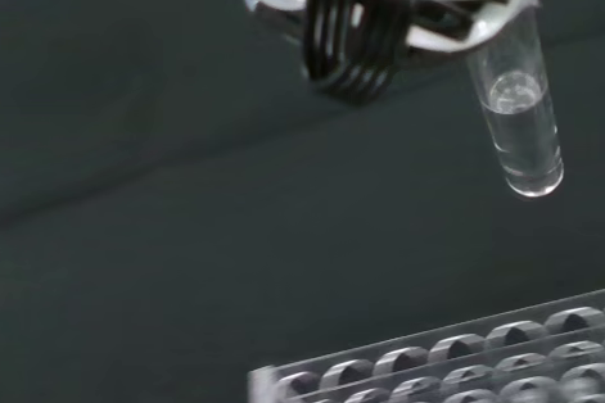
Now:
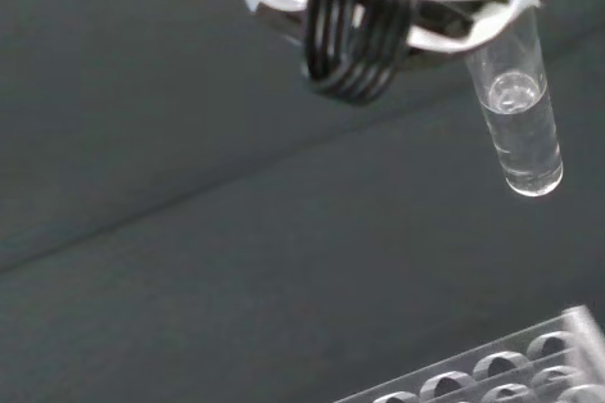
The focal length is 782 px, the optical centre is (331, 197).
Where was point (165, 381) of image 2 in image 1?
[372, 267]
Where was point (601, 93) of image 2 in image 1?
out of view
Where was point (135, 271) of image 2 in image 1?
[341, 161]
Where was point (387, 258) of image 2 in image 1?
out of view
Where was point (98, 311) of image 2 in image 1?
[304, 196]
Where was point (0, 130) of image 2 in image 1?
[206, 19]
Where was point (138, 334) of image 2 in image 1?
[344, 221]
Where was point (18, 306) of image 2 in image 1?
[226, 184]
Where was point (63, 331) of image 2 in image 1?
[270, 212]
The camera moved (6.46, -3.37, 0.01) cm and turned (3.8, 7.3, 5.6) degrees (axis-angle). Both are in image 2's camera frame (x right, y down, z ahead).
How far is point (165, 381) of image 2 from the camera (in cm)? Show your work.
Match in image 1: (372, 267)
Lens distortion: small
With the camera's turn undone = (372, 267) rotated by (-3.8, -7.3, -5.6) degrees = (282, 320)
Shift in x = 282 - 165 = 117 px
Pixels from centre = 282 - 331 = -49 px
Depth = (focal length * move right - pixels from centre * move ahead) / shift = (782 * 6.46 - (-49) * 0.01) / 117 = (5051.72 - (-0.49)) / 117 = 5052.21 / 117 = 43.2 cm
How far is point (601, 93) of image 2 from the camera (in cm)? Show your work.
Match in image 1: out of view, so can't triangulate
Depth ~ 48.3 cm
